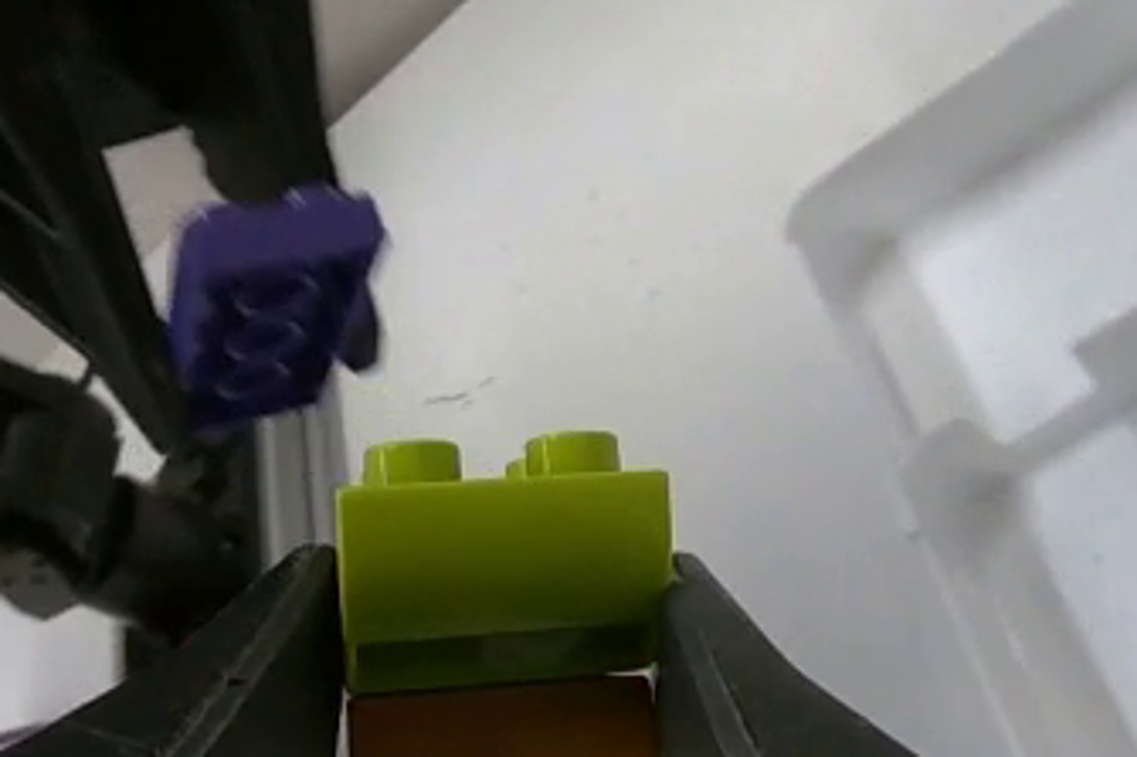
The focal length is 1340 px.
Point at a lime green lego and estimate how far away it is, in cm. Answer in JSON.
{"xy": [524, 578], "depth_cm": 13.0}
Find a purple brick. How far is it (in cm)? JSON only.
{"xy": [266, 280], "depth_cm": 20.6}
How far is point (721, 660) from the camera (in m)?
0.107
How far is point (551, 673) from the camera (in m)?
0.136
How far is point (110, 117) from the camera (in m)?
0.273
